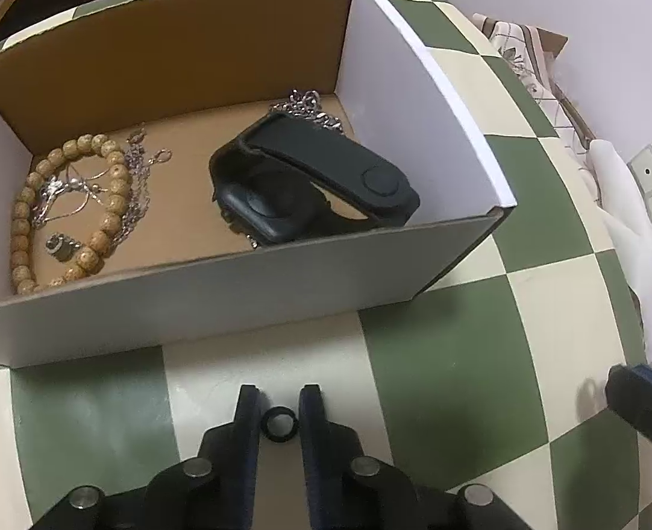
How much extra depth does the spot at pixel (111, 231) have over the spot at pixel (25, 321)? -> It's 2.7 inches deeper.
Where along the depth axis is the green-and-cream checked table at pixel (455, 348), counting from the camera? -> 5.7 inches from the camera.
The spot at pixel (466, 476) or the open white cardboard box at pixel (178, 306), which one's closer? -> That's the open white cardboard box at pixel (178, 306).
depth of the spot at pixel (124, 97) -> It's about 5.8 inches away.
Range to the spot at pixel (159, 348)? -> 5.1 inches or so.
